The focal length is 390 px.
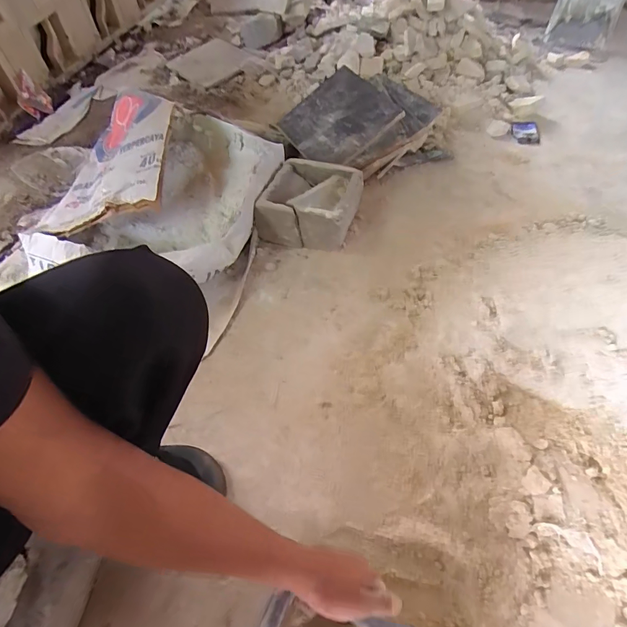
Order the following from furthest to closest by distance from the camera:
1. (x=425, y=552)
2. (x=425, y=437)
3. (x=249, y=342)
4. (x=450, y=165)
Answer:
1. (x=450, y=165)
2. (x=249, y=342)
3. (x=425, y=437)
4. (x=425, y=552)

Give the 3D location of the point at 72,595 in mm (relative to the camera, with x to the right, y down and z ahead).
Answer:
(-308, 361, 502)

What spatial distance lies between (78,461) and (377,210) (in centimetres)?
81.6

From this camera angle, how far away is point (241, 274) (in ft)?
2.769

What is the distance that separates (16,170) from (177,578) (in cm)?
104.7

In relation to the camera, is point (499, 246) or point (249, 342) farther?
point (499, 246)

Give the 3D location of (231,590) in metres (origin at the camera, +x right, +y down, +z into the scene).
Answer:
(-0.112, 0.377, 0.534)

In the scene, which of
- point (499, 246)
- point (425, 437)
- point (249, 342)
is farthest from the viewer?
point (499, 246)

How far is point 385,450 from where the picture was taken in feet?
2.081

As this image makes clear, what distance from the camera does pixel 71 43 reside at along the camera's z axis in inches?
50.02

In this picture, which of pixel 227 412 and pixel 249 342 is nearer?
pixel 227 412

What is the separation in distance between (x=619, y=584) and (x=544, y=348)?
32.4 cm

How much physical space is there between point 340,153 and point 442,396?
0.603 metres

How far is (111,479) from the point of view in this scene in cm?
27.1

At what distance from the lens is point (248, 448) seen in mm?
649

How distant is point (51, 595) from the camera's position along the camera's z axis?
46.6cm

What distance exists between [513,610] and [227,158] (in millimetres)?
956

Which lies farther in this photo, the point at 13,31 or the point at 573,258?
the point at 13,31

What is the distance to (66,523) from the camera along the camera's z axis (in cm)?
25.8

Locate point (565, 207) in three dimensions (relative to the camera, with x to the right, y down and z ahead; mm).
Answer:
(598, -252, 928)

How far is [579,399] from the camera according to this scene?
61.2 centimetres

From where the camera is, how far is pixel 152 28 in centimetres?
137.0

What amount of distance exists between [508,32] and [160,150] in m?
1.551
